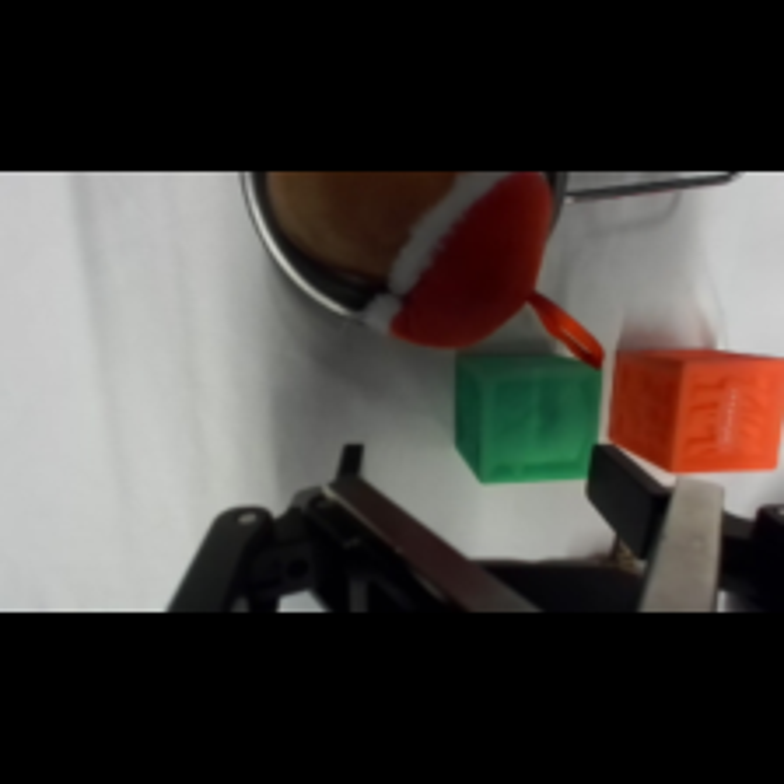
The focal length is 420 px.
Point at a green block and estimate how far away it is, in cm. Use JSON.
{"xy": [526, 414], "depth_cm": 19.8}
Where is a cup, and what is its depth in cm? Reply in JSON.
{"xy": [316, 264], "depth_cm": 17.0}
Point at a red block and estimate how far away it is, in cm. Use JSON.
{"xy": [698, 407], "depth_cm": 18.6}
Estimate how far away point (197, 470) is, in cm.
23.2
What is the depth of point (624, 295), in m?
0.23
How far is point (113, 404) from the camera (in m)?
0.22
